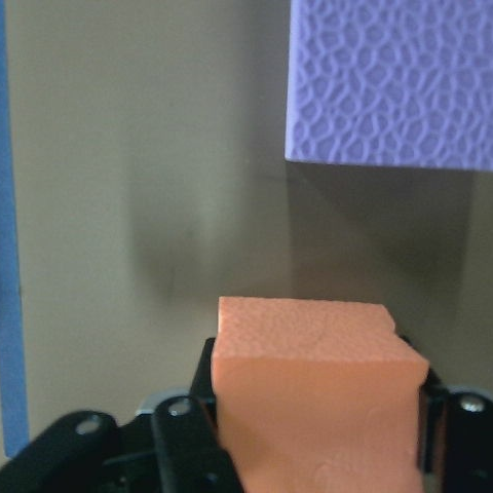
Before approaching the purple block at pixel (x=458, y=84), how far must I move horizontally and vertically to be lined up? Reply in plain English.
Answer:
2.6 cm right and 8.2 cm up.
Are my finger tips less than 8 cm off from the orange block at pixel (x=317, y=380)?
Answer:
Yes
